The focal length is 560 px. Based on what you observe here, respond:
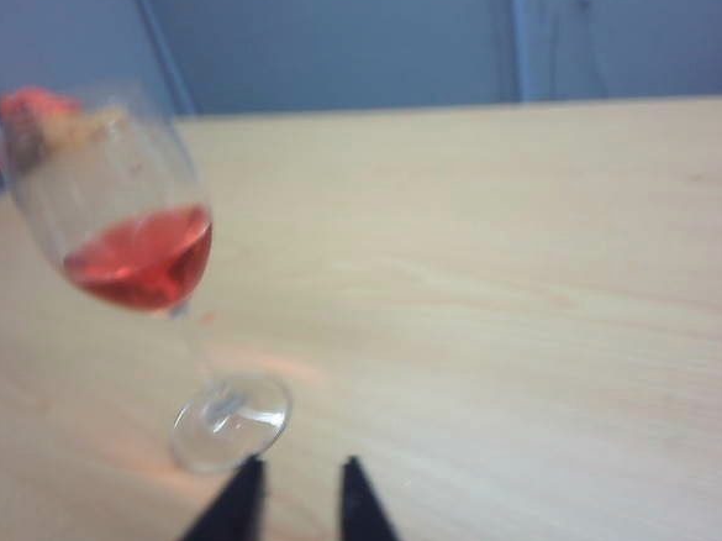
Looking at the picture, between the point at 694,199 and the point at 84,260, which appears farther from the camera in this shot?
the point at 694,199

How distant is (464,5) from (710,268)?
170.7 cm

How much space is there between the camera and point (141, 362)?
0.43 m

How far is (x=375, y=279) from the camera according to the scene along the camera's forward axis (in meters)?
0.45

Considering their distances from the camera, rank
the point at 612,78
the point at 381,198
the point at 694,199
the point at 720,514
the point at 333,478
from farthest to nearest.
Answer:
the point at 612,78 → the point at 381,198 → the point at 694,199 → the point at 333,478 → the point at 720,514

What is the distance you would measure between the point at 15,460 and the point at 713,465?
15.90 inches

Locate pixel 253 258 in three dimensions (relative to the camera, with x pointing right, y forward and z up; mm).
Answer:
(-101, 529, 11)

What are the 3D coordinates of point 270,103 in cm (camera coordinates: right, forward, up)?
(-37.5, 232.2, 69.6)

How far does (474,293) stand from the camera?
40.4 cm

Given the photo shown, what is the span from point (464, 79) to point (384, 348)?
1.78 m

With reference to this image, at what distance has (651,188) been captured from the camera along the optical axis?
465 millimetres

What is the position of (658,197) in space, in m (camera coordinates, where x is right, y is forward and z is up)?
(0.238, 0.452, 0.059)

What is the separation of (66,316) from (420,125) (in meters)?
0.47

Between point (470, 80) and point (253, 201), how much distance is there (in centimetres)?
152.6

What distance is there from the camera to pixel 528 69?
185.2 cm

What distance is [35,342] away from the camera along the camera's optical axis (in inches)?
19.40

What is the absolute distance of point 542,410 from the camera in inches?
12.03

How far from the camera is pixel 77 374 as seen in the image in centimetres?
43.6

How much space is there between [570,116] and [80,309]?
1.801 ft

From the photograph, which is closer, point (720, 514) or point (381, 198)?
point (720, 514)

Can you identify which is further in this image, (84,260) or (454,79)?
(454,79)

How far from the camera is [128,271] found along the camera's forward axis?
245 mm

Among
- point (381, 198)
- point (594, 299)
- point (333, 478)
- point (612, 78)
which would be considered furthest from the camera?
point (612, 78)
